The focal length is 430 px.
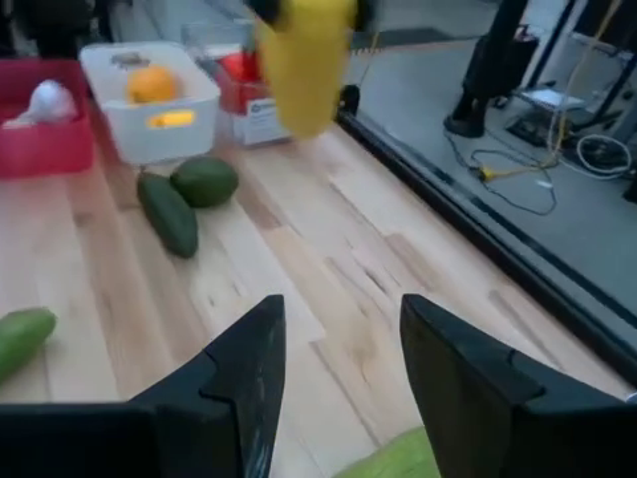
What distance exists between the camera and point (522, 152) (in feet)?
8.56

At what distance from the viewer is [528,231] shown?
2020mm

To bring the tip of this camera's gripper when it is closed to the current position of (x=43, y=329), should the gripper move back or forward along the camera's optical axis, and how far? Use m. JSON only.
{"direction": "forward", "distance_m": 0.210}

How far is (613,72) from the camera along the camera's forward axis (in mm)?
2837

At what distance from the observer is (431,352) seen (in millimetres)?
85

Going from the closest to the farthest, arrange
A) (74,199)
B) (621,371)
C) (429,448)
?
1. (429,448)
2. (621,371)
3. (74,199)

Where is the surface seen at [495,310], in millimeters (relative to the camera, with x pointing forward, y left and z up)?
(444, -179, -72)

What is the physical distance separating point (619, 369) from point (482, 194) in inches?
75.20

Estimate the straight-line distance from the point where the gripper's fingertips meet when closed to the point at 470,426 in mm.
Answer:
44

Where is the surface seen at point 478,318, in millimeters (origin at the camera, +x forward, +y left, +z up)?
(433, -157, -78)

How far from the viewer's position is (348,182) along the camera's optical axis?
1.903 feet

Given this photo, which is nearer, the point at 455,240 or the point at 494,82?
the point at 455,240

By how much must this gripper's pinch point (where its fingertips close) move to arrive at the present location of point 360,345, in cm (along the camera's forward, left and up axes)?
(27.6, -3.0, -7.6)

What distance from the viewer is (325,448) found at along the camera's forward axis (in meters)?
0.31

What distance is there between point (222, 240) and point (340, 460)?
0.25 m

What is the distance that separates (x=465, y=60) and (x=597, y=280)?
8.433ft

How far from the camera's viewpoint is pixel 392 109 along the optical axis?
111.30 inches

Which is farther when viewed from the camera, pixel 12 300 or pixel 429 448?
pixel 12 300

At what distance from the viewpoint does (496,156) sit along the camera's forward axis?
2537mm

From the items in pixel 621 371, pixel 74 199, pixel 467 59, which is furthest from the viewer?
pixel 467 59

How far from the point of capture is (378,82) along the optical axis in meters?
3.14

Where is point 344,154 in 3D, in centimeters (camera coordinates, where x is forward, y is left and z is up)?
(63.3, -3.7, 12.2)

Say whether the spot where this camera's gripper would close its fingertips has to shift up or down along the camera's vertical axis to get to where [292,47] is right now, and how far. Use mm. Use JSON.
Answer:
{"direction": "up", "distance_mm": 91}

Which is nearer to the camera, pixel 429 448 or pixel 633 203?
pixel 429 448

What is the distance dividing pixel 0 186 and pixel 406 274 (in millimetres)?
461

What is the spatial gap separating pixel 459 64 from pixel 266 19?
3980mm

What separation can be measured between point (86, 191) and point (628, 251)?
7.509 ft
